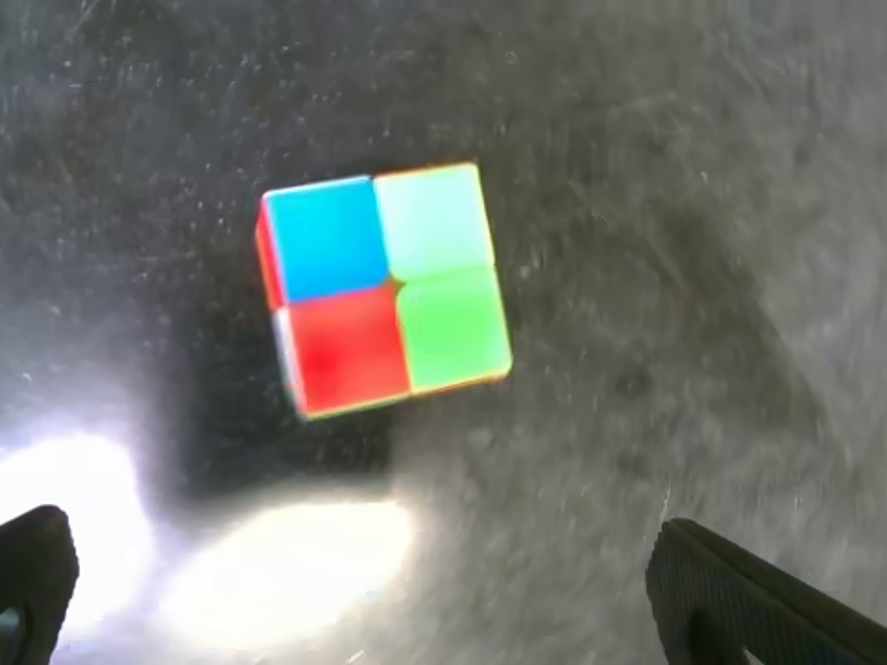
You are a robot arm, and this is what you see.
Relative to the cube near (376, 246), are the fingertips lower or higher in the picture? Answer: lower
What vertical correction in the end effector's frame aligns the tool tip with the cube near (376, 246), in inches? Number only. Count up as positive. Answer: 1
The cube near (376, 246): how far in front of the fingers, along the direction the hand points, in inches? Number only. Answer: 2
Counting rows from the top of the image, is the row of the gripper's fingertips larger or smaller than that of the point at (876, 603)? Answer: smaller
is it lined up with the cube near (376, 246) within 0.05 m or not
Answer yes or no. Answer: yes
